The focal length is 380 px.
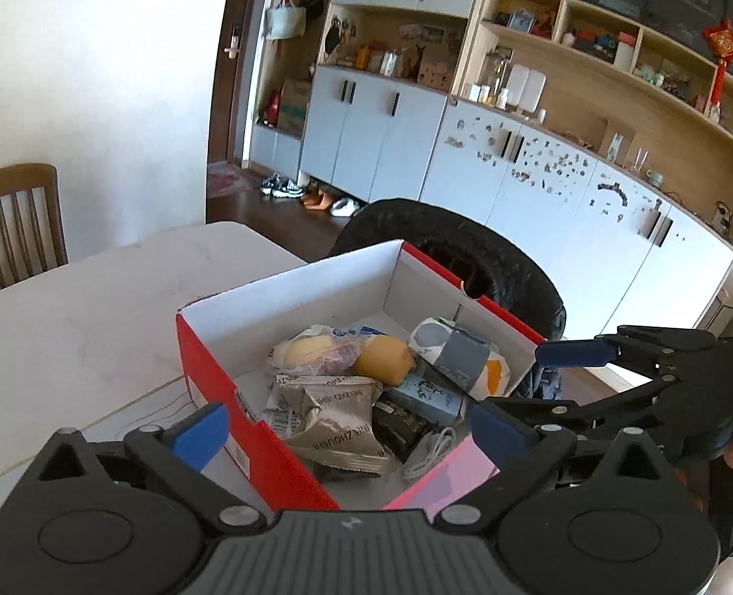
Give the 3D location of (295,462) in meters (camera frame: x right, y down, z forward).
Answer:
(-0.039, 0.091, 0.191)

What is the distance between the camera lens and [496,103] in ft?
5.886

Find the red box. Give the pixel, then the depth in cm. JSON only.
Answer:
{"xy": [214, 367], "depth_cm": 23.5}

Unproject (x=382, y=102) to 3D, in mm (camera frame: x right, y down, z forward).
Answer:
(100, -1142, 1990)

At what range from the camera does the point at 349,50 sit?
2206mm

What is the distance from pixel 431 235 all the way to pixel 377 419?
472 millimetres

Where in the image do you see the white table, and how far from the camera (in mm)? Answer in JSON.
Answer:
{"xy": [77, 321], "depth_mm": 354}

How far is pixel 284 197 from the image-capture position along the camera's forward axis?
2608 millimetres

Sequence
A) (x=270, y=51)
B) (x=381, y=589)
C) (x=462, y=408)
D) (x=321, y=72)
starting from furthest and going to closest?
(x=270, y=51), (x=321, y=72), (x=462, y=408), (x=381, y=589)

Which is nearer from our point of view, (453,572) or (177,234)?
(453,572)

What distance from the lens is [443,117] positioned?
5.928 ft

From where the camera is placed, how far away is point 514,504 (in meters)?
0.061

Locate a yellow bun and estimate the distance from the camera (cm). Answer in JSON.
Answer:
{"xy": [385, 364], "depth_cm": 34.7}

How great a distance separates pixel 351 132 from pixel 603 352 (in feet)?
7.483

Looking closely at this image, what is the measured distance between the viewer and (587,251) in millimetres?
1586

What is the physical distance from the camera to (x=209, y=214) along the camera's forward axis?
7.279 feet

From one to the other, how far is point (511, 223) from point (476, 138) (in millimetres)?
468

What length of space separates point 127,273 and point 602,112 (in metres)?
2.118

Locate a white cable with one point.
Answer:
[431,450]

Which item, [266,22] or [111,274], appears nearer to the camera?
[111,274]

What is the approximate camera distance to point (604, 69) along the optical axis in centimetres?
132.8
